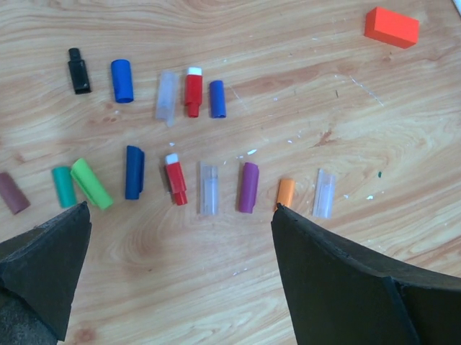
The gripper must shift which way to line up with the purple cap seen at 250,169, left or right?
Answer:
Right
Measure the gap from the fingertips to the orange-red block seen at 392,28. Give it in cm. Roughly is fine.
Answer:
30 centimetres
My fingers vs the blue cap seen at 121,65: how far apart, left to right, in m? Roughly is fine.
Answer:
0.05 metres left
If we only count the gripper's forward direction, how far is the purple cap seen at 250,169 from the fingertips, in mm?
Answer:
87 millimetres
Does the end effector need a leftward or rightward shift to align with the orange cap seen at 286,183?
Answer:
Right
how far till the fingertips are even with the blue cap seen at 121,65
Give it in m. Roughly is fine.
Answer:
0.14 metres
